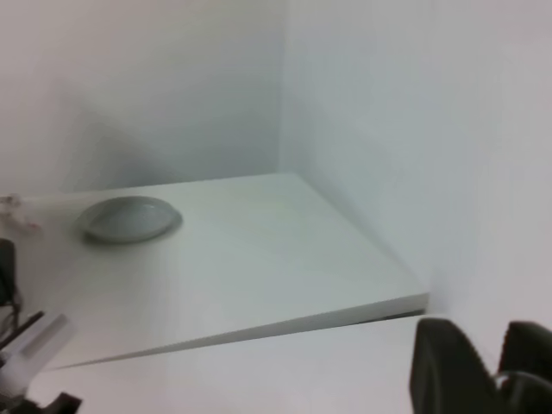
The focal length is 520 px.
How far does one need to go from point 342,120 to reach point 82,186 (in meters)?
0.742

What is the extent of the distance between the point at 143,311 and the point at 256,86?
0.825 meters

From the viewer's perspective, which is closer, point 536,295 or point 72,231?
point 536,295

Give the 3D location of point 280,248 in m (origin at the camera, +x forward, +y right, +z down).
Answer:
(0.970, 0.026, 0.049)

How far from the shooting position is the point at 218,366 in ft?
2.205

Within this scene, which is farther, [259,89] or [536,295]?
[259,89]

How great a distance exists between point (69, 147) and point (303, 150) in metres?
0.604

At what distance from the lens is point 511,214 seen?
2.170ft

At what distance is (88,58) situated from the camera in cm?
127.6

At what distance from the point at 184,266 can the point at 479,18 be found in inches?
22.55

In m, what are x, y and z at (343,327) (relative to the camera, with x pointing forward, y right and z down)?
(0.794, 0.116, 0.159)

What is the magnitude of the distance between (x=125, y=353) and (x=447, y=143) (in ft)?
1.767

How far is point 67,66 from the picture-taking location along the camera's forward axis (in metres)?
1.275

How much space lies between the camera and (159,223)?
1016mm

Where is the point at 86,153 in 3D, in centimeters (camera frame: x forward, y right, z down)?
(138.5, -47.3, -17.9)

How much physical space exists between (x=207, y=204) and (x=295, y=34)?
0.502 metres

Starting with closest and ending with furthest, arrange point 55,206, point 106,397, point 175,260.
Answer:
point 106,397, point 175,260, point 55,206

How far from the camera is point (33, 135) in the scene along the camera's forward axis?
1331 mm

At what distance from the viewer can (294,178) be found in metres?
1.257

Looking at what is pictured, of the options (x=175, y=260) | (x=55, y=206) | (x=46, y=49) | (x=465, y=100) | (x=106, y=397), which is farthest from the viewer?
(x=46, y=49)

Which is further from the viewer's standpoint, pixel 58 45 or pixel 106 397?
pixel 58 45

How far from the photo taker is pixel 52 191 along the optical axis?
140.6 centimetres

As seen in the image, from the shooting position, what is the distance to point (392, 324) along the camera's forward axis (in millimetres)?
805
